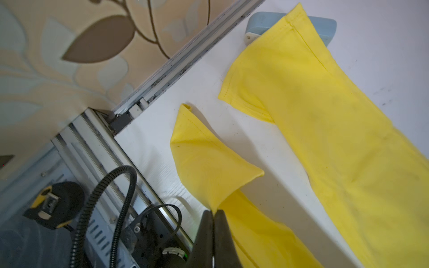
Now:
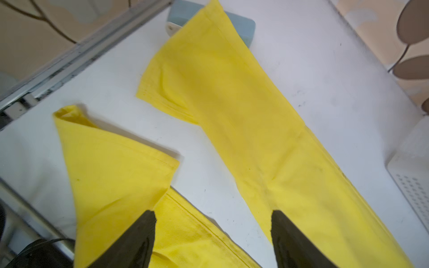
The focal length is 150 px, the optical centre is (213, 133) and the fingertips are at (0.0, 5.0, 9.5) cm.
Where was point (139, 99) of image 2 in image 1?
[220, 100]
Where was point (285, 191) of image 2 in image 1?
[367, 197]
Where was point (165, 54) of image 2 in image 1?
[243, 61]
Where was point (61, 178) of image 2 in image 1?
[163, 162]
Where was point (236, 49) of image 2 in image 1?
[313, 50]
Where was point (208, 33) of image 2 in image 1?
[286, 38]
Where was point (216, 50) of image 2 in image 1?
[291, 52]
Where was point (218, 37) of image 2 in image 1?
[296, 40]
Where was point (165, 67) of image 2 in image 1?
[243, 72]
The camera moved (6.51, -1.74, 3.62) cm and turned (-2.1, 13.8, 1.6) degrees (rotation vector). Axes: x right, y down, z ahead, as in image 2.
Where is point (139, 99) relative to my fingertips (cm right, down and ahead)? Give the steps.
Same point in image 1: (220, 100)
Lens distortion: small
Without the rotation = (220, 100) rotated by (2.1, -13.8, -1.6) degrees = (182, 94)
Disparity in x = 182 - 139 = 43 px
Pixels from centre = 182 - 213 = -31 px
Depth = (focal length * move right - pixels from centre * move ahead) / disparity = (150 * 6.51 - (-31) * 3.62) / 43 = (976.5 - (-112.22)) / 43 = 1088.72 / 43 = 25.3 cm
Right of the camera ~ -12.5 cm
Down from the camera ~ -5.4 cm
Offset = (right, down, depth) - fingertips = (-12.5, -5.4, 25.3) - (0.0, 5.0, 9.5) = (-12.5, -10.4, 15.8) cm
Between the fingers? no
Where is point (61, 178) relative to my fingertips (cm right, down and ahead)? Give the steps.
Same point in image 1: (163, 162)
Lens distortion: small
Without the rotation = (163, 162) rotated by (2.1, -13.8, -1.6) degrees = (120, 162)
Disparity in x = 120 - 61 = 59 px
Pixels from centre = 120 - 213 = -93 px
Depth = (focal length * move right - pixels from centre * move ahead) / disparity = (150 * 6.51 - (-93) * 3.62) / 59 = (976.5 - (-336.66)) / 59 = 1313.16 / 59 = 22.3 cm
Right of the camera ~ -22.7 cm
Down from the camera ~ 6.3 cm
Offset = (right, down, depth) - fingertips = (-22.7, 6.3, 22.3) - (0.0, 5.0, 9.5) = (-22.7, 1.3, 12.8) cm
Between the fingers? no
